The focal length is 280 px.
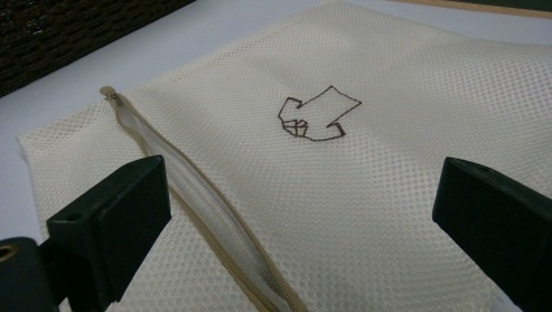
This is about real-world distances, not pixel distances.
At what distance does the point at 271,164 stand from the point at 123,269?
13.3 cm

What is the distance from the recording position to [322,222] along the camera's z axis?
0.162m

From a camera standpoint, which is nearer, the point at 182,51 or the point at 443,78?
the point at 443,78

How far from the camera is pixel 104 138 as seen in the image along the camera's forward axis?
0.723 feet

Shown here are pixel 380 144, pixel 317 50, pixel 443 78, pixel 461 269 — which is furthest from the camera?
pixel 317 50

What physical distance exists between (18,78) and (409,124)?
0.375m

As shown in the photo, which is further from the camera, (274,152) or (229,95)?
(229,95)

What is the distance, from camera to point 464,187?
0.269 feet

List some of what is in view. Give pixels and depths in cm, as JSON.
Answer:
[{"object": "zipper", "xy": [197, 189], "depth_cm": 17.7}]

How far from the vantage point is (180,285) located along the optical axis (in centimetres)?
14.0

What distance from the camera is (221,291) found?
136mm

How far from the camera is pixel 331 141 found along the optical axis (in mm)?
205

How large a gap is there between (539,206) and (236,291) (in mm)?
120

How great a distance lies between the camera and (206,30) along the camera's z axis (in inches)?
14.04

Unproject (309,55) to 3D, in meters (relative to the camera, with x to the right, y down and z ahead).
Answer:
(0.034, -0.101, 0.285)

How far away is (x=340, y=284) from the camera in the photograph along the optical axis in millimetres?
137

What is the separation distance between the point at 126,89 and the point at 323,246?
0.760ft

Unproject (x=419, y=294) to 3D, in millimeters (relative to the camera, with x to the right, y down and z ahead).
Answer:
(68, 65, 132)
